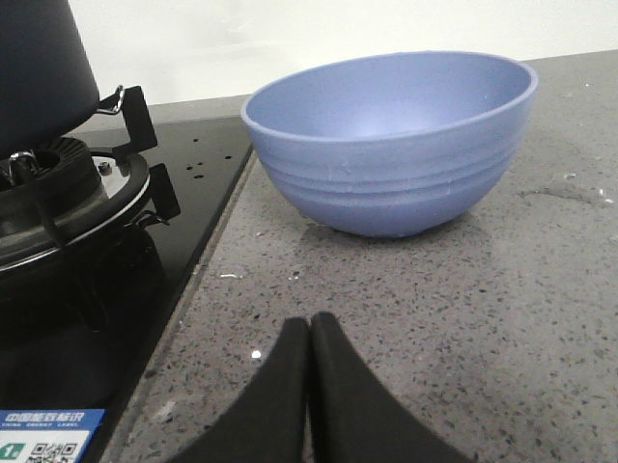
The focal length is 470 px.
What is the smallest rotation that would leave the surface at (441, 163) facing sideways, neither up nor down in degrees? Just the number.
12
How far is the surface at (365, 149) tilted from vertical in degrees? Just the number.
6
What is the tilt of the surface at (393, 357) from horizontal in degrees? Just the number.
0
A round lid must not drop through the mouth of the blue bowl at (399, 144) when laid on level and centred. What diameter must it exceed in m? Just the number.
0.143
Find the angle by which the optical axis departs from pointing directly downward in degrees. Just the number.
59
